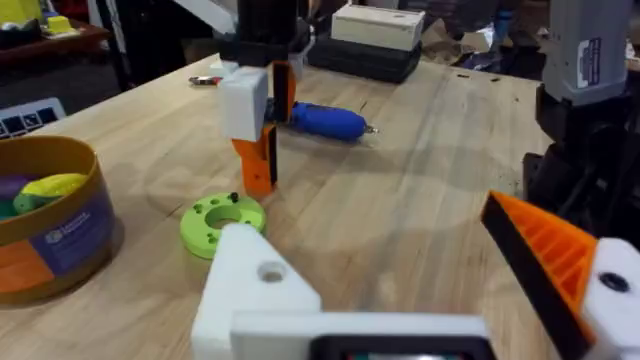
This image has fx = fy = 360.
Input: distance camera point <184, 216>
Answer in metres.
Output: 0.387 metres
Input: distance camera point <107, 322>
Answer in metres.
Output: 0.306 metres
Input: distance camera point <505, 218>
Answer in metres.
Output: 0.194 metres
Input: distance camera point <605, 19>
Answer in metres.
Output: 0.322 metres
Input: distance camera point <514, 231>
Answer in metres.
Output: 0.195 metres
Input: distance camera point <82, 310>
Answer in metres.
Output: 0.313 metres
